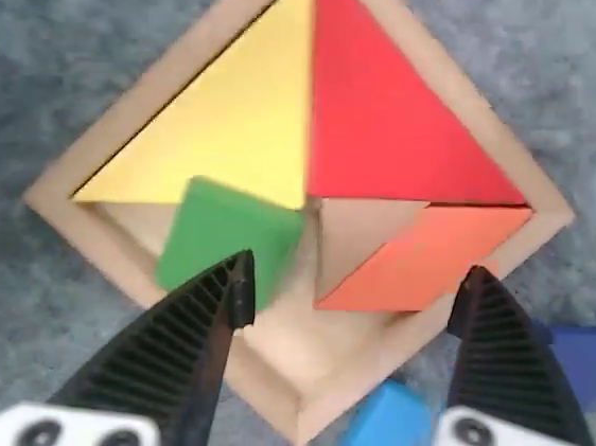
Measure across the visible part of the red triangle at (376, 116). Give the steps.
Actual size ≈ 4.3 cm
Opposite edges: (308, 174), (421, 80)
Size in pixels = √((421 − 308)² + (174 − 80)²) = 147 px
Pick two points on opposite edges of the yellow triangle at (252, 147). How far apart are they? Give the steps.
Actual size ≈ 4.8 cm
Opposite edges: (191, 83), (303, 200)
Size in pixels = √((303 − 191)² + (200 − 83)²) = 162 px
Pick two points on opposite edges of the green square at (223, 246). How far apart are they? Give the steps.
Actual size ≈ 3.6 cm
Opposite edges: (172, 229), (285, 268)
Size in pixels = √((285 − 172)² + (268 − 229)²) = 120 px
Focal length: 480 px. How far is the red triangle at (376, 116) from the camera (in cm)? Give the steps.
Distance from the camera = focal length × actual size ÷ size in pixels = 480 × 4.3 ÷ 147 = 14.0 cm
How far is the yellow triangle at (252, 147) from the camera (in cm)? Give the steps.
Distance from the camera = focal length × actual size ÷ size in pixels = 480 × 4.8 ÷ 162 = 14.2 cm
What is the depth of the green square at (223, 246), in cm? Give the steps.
Distance from the camera = focal length × actual size ÷ size in pixels = 480 × 3.6 ÷ 120 = 14.4 cm
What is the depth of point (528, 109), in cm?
15.5
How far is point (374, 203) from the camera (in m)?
0.15
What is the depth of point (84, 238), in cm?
14.5
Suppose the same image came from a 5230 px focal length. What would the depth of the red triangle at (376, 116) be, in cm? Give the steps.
Distance from the camera = focal length × actual size ÷ size in pixels = 5230 × 4.3 ÷ 147 = 153.0 cm
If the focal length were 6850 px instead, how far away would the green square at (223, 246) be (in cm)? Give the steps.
Distance from the camera = focal length × actual size ÷ size in pixels = 6850 × 3.6 ÷ 120 = 205.5 cm
